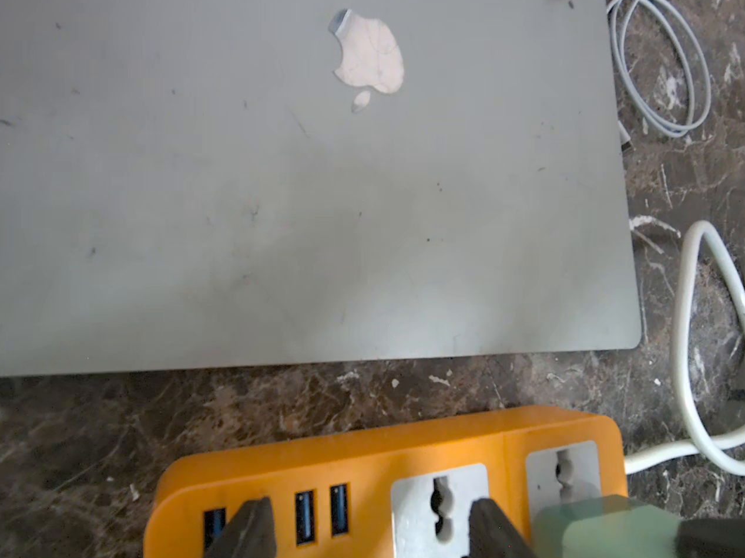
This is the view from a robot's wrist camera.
fingertips to the pale apple logo, full move in tool frame pls
[a] 2 millimeters right; 96 millimeters up; 109 millimeters forward
[b] 2 millimeters right; 96 millimeters down; 109 millimeters forward
a
fingertips to the closed silver laptop, full move in tool frame pls
[a] 56 millimeters right; 70 millimeters down; 58 millimeters forward
[b] 56 millimeters left; 70 millimeters up; 58 millimeters forward
[c] 56 millimeters left; 70 millimeters down; 58 millimeters forward
[d] 56 millimeters right; 70 millimeters up; 58 millimeters forward
b
Please estimate how far the orange power strip lies ahead of the gripper tips along its pointing axis.
[a] 38 millimeters
[b] 22 millimeters
b
How much do the fingers need to go left or right to get in line with the orange power strip?
3 millimeters left
